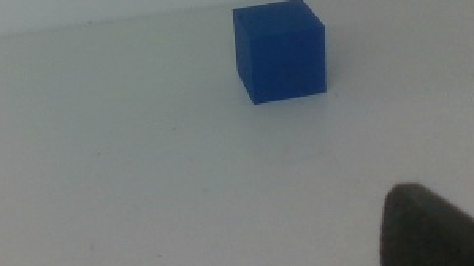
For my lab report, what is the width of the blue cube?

59mm

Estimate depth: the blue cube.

472mm

